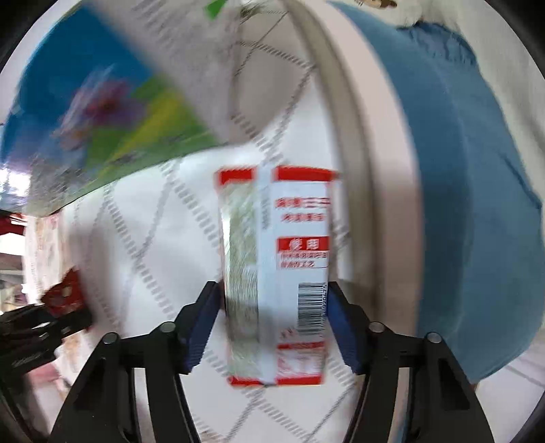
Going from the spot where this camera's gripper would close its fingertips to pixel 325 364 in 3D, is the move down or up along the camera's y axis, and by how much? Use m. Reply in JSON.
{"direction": "down", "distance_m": 0.040}

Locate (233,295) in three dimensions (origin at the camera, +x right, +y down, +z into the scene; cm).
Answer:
(-1.9, 3.2, 10.2)

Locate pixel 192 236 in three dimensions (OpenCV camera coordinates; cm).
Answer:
(-4.4, 0.3, 11.3)

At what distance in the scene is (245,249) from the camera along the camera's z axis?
10.1 cm

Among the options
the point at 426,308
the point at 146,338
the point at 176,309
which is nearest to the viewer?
the point at 146,338

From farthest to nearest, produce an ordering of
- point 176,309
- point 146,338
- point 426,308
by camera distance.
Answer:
point 176,309 → point 426,308 → point 146,338

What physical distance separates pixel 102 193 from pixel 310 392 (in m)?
0.201

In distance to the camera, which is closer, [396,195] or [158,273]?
[396,195]

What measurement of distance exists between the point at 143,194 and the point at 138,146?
36 millimetres

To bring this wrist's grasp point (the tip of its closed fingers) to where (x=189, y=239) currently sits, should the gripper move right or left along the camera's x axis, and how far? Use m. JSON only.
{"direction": "left", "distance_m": 0.047}

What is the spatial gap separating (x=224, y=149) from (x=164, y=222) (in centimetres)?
5.6

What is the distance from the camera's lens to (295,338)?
9.9 centimetres

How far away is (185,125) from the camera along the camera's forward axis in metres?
0.083

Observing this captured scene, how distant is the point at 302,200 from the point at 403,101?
0.081 metres

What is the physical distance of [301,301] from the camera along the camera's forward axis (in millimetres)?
98

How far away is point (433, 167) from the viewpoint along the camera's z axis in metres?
0.081

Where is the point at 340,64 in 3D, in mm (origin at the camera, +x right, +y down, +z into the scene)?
(38, -91, 84)

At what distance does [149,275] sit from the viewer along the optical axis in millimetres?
114

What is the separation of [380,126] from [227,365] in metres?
0.157

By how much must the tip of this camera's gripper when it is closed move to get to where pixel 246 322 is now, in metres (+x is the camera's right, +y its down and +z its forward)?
(-0.014, 0.010, -0.028)

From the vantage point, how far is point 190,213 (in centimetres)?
11.3

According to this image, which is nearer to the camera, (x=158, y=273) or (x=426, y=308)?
(x=426, y=308)

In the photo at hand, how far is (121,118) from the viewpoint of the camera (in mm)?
63

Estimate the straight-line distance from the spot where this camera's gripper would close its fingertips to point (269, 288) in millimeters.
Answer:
31

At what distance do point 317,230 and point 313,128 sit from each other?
0.052 meters

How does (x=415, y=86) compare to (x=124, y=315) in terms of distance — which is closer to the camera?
(x=415, y=86)

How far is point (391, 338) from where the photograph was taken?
6.3cm
